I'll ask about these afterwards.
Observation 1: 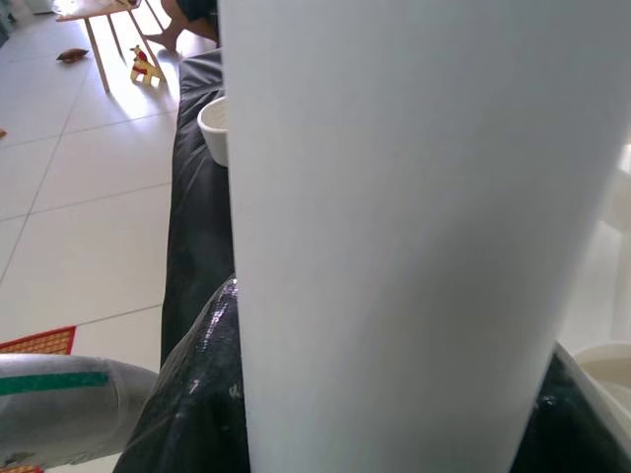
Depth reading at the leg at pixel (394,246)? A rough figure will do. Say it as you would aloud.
Five centimetres.
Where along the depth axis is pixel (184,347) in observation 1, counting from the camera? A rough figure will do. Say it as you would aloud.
Seven centimetres.
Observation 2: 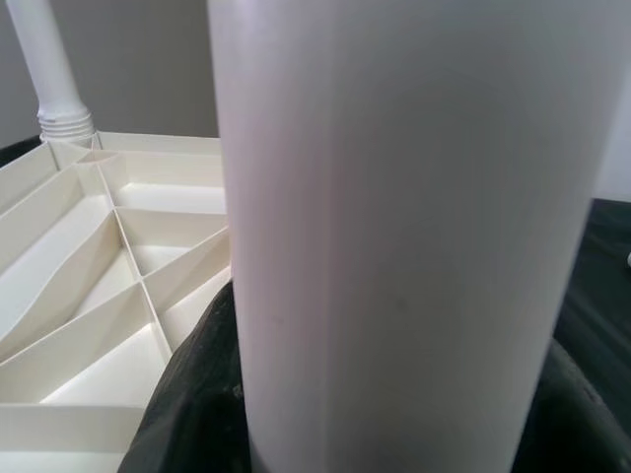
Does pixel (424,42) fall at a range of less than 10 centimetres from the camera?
Yes.
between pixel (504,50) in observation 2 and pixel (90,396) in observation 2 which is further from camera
Pixel (90,396) in observation 2.
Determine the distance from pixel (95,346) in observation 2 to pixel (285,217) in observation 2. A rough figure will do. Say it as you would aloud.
Twenty-one centimetres.
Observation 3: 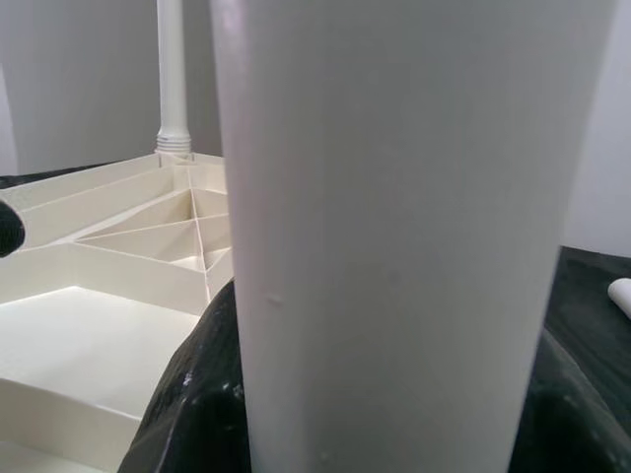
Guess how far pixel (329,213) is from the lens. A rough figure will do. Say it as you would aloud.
Five centimetres.
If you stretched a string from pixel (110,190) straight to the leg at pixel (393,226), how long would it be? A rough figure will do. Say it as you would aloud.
Forty-one centimetres.
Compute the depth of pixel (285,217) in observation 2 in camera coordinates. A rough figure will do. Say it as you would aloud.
Five centimetres.
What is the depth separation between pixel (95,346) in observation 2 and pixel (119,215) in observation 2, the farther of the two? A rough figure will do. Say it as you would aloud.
Seven centimetres.
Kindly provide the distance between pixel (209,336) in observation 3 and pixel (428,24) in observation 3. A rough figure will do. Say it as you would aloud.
Five centimetres.
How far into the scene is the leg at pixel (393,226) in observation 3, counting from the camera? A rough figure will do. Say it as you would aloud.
Five centimetres.
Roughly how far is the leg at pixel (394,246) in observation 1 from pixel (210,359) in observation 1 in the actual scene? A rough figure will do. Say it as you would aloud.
Three centimetres.
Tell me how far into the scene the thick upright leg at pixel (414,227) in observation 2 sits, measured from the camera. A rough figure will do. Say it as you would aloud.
Five centimetres.
